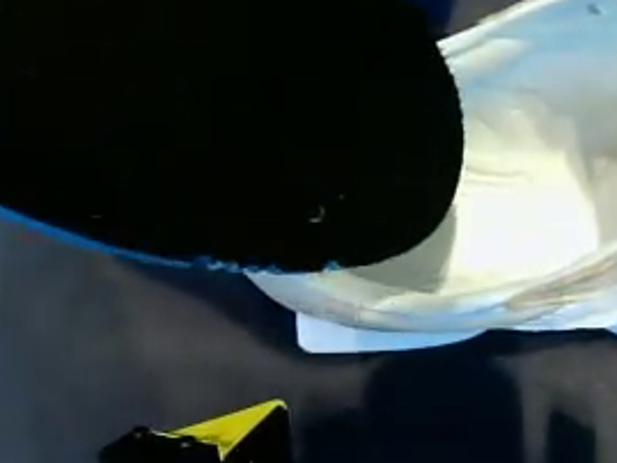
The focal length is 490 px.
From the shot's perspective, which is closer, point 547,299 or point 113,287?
point 547,299

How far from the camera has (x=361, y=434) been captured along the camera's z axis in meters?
0.197

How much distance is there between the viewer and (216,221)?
0.075 metres

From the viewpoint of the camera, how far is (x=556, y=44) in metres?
0.123

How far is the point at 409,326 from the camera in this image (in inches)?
4.97

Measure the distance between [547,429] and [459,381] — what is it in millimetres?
44

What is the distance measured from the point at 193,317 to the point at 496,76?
17.4 cm

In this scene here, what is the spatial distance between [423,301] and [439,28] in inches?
7.05

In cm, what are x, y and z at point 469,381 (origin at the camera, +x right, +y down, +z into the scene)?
(6.5, 6.4, 18.9)

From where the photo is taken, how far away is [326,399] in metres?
0.205

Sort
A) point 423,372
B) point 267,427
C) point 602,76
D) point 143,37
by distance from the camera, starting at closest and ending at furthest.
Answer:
1. point 143,37
2. point 267,427
3. point 602,76
4. point 423,372

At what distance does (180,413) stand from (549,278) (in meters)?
0.189

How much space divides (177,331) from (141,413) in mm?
49

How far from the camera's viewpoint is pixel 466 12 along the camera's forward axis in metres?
0.236

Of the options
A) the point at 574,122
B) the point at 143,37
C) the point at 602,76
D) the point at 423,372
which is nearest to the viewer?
the point at 143,37

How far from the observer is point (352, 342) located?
195mm

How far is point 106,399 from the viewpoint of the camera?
0.776 feet

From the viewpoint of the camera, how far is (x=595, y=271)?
93 mm

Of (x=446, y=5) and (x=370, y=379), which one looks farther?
(x=446, y=5)

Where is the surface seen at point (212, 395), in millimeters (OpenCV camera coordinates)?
(-50, 76, 220)

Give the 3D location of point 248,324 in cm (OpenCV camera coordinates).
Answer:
(-2.9, 4.2, 22.3)

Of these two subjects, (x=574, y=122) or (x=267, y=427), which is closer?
(x=267, y=427)

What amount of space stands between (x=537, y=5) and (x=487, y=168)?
71 millimetres
